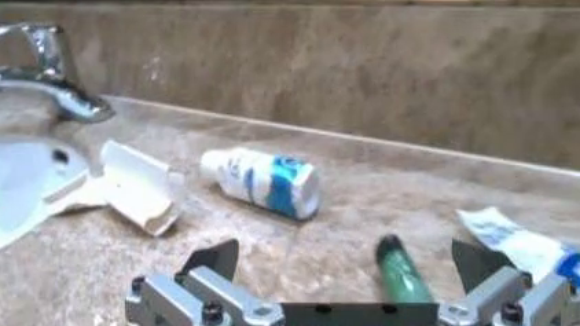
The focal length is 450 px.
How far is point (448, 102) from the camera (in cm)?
49.0
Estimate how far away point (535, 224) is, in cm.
38.4
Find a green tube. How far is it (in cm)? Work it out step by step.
Location: (403, 281)
Edges: (383, 283), (414, 265)
Span in the image = √((414 - 383)² + (283 - 265)²) = 36 px
True span ≈ 2.5 cm
Depth = focal length × true span / span in the image = 450 × 2.5 / 36 = 31.2 cm
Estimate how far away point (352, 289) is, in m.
0.351
